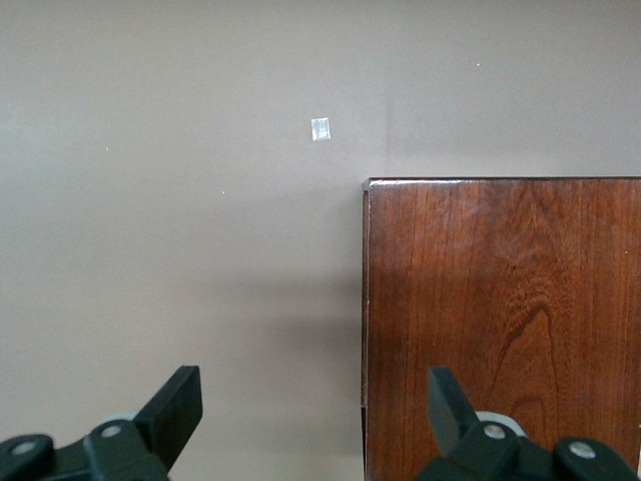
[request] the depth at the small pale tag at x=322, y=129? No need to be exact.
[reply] About 542 millimetres
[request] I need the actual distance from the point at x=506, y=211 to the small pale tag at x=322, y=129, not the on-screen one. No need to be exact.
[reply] About 291 millimetres
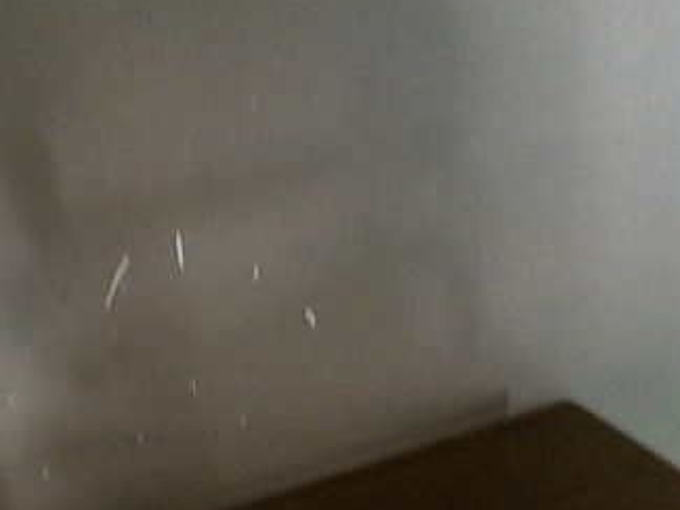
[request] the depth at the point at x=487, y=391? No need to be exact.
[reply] About 308 millimetres
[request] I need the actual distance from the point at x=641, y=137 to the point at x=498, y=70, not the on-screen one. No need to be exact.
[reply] About 66 millimetres
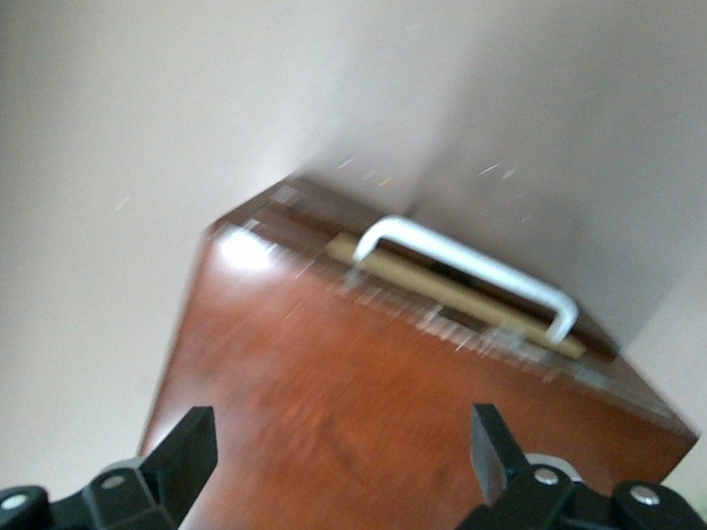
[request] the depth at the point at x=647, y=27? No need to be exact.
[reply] About 386 millimetres
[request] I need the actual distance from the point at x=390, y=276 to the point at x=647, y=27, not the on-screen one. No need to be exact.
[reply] About 335 millimetres
